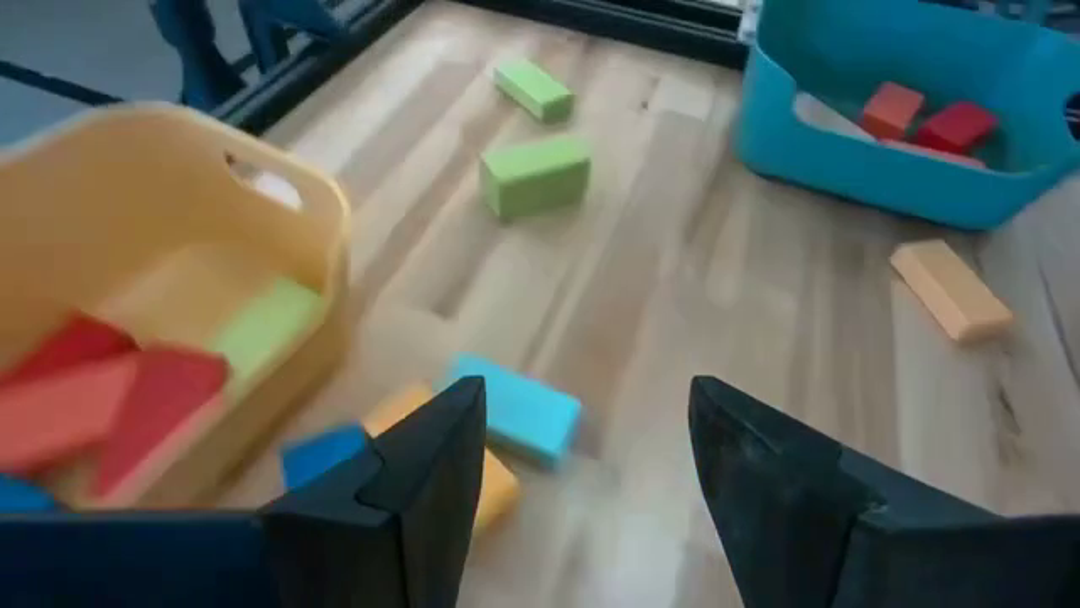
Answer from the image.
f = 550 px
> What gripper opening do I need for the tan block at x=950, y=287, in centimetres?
I'd estimate 3.5 cm.
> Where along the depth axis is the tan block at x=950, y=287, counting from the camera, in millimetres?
Roughly 301 mm.
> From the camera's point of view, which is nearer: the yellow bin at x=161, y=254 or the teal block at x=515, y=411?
The teal block is closer to the camera.
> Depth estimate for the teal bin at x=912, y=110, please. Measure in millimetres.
Close to 382 mm.
